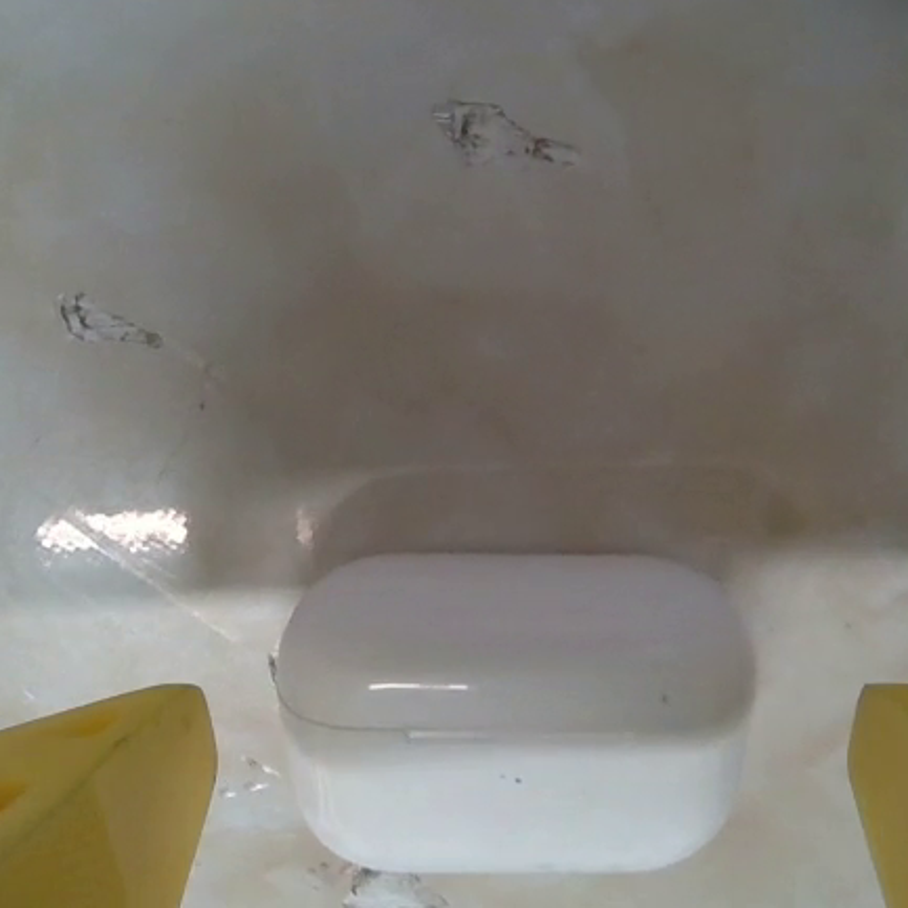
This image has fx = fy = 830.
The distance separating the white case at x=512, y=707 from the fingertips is 0.4 cm.
